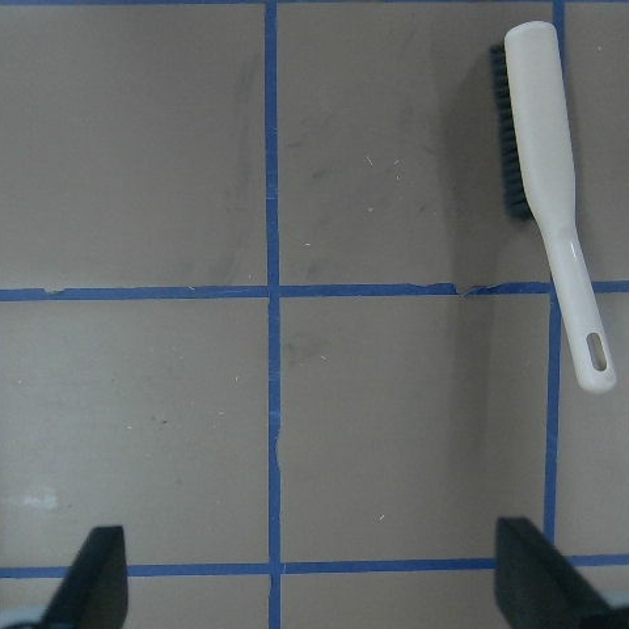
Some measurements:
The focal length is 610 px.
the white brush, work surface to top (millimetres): 90
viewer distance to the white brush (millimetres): 453
